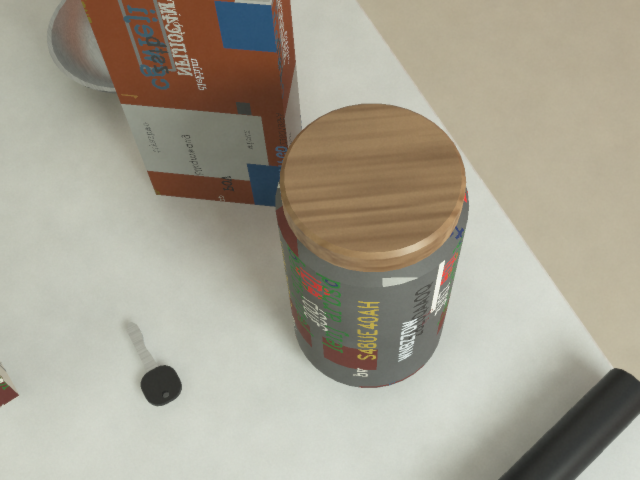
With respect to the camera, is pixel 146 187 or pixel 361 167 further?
pixel 146 187

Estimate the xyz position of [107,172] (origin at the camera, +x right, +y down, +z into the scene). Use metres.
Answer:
(-0.133, -0.042, 0.528)

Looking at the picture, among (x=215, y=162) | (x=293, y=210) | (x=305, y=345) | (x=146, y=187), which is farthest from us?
(x=146, y=187)

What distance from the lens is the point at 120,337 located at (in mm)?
473

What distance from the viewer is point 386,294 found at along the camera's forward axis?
1.137ft

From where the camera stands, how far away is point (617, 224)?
1432 mm

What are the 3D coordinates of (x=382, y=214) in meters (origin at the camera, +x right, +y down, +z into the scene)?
(0.025, -0.010, 0.333)

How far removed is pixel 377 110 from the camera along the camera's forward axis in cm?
35.8

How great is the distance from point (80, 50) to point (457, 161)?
325 millimetres

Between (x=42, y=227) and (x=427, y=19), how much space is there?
1298 millimetres

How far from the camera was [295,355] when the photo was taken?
1.521 feet

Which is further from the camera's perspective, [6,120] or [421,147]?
[6,120]

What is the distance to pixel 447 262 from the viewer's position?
1.152ft

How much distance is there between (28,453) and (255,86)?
22.5 centimetres

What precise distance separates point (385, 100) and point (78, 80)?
7.72 inches

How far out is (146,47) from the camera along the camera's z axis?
15.63 inches

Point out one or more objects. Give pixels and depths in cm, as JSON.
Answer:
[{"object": "key", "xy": [155, 373], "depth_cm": 45.8}]

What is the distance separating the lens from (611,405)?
1.371 feet
